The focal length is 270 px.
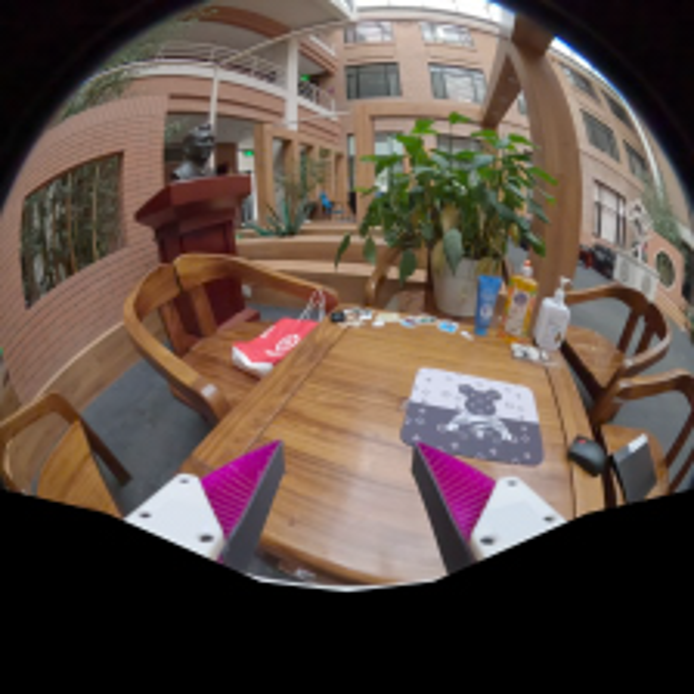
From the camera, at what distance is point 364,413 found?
44.9cm

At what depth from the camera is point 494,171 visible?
0.831 m

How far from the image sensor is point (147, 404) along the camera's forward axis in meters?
1.198

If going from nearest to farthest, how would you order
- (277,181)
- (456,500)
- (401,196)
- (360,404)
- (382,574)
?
(456,500) < (382,574) < (360,404) < (401,196) < (277,181)

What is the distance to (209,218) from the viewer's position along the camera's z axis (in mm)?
1331

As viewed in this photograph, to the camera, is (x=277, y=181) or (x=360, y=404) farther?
(x=277, y=181)

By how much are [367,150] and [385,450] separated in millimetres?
4914

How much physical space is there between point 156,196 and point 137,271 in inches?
27.03

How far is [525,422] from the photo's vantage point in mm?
398

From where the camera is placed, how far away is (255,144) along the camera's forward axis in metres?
4.065

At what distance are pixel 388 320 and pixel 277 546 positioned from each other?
0.614 meters

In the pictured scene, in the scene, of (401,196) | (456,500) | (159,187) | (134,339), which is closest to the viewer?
(456,500)

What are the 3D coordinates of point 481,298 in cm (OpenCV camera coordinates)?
(34.2, -12.0, 62.5)

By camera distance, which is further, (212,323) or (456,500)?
(212,323)

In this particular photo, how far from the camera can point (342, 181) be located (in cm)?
638.2

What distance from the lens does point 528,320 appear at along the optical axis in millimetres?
587

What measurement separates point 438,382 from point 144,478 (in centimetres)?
121.1

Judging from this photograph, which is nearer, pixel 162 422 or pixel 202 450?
pixel 202 450

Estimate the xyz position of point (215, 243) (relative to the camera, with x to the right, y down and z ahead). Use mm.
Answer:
(-830, -648, 1473)

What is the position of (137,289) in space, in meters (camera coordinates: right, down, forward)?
(-0.727, -0.196, 0.711)

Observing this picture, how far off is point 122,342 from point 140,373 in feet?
0.870

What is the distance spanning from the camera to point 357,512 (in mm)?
297

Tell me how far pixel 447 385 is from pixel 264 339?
0.670m
